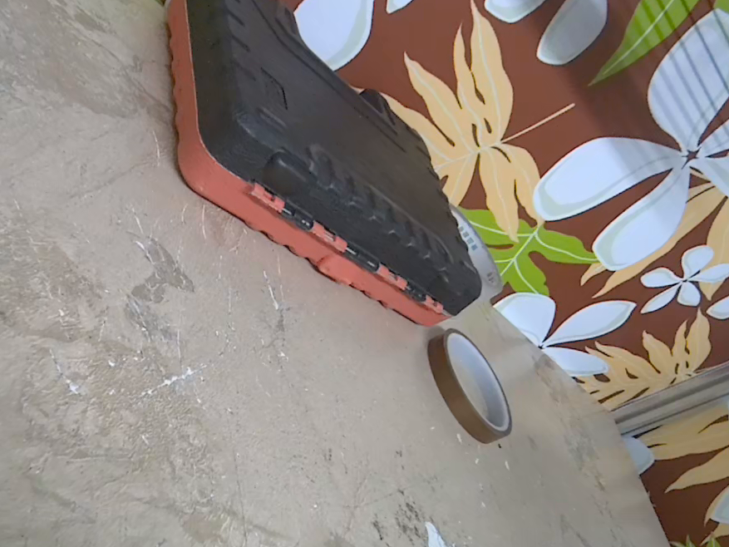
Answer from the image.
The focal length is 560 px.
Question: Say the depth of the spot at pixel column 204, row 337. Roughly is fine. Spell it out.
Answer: Twenty-seven centimetres.

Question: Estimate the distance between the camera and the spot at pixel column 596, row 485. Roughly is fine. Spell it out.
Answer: Sixty-six centimetres.

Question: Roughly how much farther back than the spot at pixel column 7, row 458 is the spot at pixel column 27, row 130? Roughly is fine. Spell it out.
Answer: Nine centimetres.

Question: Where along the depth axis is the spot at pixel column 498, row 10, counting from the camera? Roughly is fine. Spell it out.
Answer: Fifty-three centimetres.

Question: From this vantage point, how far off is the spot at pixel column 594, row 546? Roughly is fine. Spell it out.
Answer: Fifty-six centimetres.

